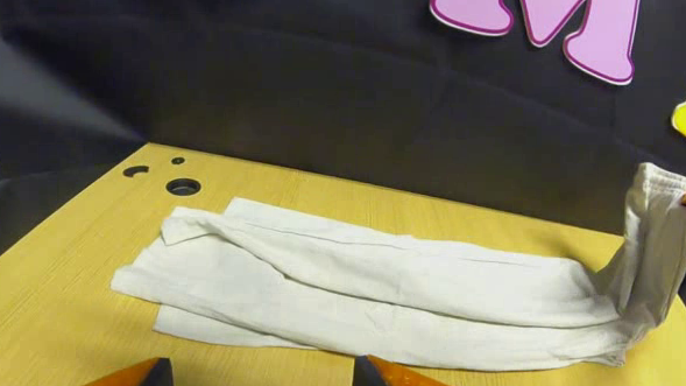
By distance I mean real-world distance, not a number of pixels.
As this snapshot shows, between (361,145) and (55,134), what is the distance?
55.3 cm

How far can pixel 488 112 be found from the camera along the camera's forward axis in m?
0.523

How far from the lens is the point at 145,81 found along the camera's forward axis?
1.699ft

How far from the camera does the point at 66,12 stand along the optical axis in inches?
15.91

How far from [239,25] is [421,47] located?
0.818ft

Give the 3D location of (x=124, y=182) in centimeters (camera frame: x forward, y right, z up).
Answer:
(50.7, -33.7, 2.0)

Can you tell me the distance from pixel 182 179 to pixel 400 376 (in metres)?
0.513

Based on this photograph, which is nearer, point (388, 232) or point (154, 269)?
point (154, 269)

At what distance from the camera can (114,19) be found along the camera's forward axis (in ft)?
1.408

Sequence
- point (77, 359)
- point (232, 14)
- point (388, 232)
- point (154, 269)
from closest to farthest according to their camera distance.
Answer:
point (77, 359), point (154, 269), point (232, 14), point (388, 232)

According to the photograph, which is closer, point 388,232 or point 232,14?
point 232,14

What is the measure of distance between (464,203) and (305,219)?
1.035 ft

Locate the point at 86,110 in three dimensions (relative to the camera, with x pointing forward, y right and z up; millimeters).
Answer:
(539, -450, 177)

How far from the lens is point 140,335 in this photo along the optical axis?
28.5 centimetres

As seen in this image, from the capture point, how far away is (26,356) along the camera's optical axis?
0.211m

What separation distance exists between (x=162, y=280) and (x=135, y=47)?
406mm

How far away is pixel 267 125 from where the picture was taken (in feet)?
1.899

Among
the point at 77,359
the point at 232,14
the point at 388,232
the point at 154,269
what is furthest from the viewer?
the point at 388,232

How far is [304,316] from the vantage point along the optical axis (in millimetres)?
357

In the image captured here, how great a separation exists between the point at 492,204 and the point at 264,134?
1.412 ft

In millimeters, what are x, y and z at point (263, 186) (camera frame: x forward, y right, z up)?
(583, -125, 13)

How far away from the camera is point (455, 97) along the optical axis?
513 mm
